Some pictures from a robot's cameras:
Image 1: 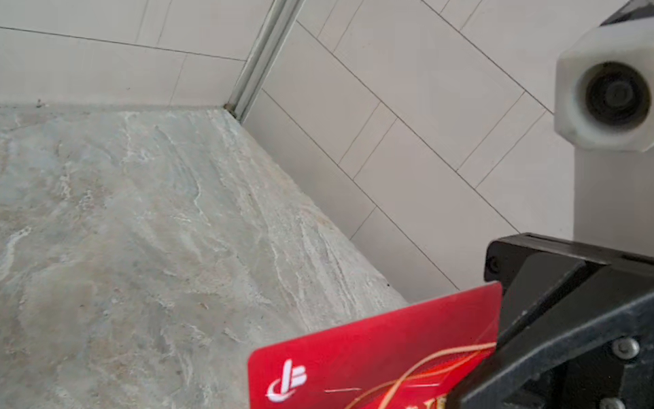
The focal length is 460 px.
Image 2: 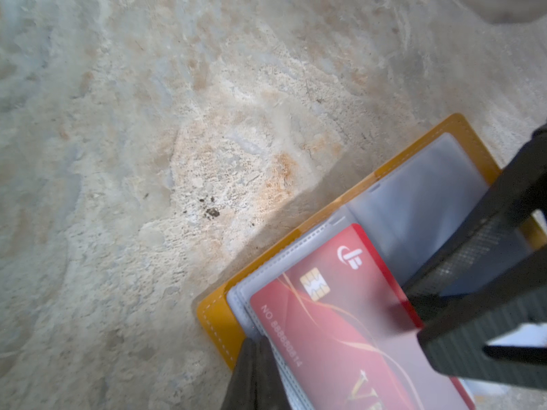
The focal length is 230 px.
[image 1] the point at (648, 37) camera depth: 15 centimeters
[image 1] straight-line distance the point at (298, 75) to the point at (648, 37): 73 centimeters
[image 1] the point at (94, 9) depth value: 56 centimeters
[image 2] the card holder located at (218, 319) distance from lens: 9 centimeters
